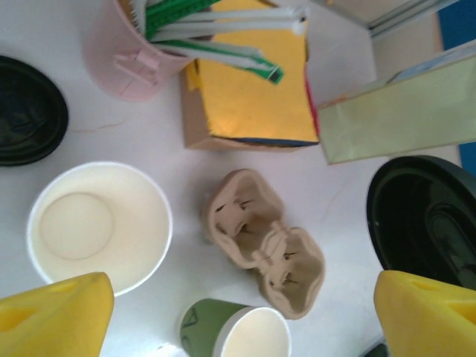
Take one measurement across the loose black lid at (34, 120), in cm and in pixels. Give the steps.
Physical size ≈ 8.1 cm
Opposite edges: (34, 68), (34, 162)
Size in the image = 162 - 68 = 94 px
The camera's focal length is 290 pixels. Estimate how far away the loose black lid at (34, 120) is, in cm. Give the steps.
Distance from the camera = focal length * physical size / size in the image = 290 * 8.1 / 94 = 25.0 cm
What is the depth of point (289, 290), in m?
0.416
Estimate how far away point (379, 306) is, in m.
0.092
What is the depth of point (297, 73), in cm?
45.1
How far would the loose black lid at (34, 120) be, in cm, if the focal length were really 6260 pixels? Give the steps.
Distance from the camera = focal length * physical size / size in the image = 6260 * 8.1 / 94 = 539.4 cm
